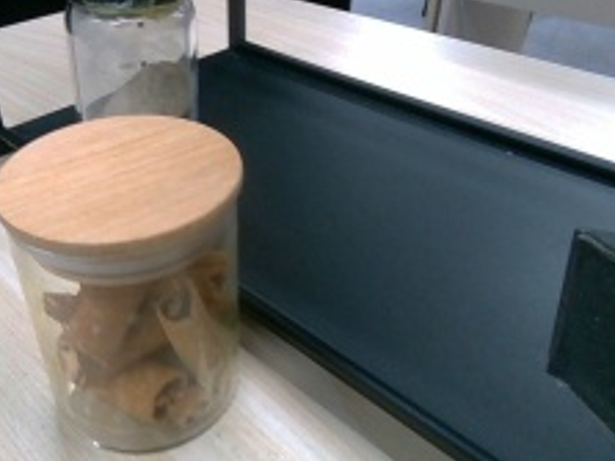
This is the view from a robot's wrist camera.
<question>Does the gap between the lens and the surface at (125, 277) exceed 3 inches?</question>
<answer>yep</answer>
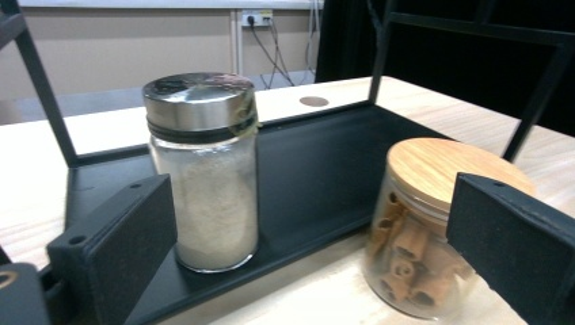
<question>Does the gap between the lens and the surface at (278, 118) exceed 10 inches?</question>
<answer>yep</answer>
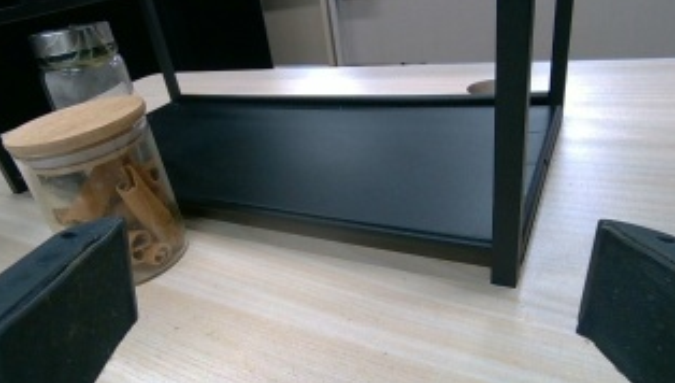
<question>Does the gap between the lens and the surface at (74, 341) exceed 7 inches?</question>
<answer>nope</answer>
